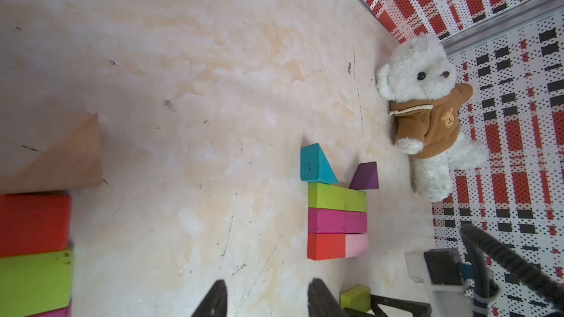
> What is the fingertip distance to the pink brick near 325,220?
Distance is 7.3 in.
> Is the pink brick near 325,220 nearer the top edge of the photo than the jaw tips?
Yes.
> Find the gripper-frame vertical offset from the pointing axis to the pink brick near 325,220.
You'd move 3.3 in down.
